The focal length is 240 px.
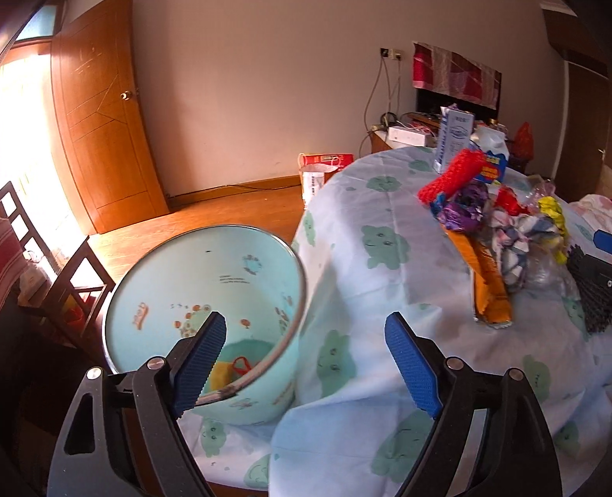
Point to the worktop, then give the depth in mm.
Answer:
(387, 214), 267 mm

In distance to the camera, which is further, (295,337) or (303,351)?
(303,351)

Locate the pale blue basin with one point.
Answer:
[203,316]

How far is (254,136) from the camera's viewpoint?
1520mm

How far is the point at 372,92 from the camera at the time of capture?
1.410m

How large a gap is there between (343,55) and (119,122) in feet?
5.198

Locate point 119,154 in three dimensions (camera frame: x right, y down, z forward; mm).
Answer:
(-1314, -674, 1217)

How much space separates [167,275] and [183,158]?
5.120 feet

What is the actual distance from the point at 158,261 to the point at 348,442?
28.8 centimetres

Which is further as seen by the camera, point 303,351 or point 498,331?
point 303,351

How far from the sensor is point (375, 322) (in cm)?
18.3

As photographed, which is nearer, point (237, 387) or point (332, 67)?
point (237, 387)

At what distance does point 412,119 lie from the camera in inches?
59.91

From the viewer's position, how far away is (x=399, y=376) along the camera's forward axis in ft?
0.438

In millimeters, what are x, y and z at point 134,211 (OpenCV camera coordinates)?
(-1332, -296, 1515)

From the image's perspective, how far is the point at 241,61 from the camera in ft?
3.837

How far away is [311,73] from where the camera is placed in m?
1.295

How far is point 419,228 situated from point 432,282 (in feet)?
0.277

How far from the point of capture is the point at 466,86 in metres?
1.216
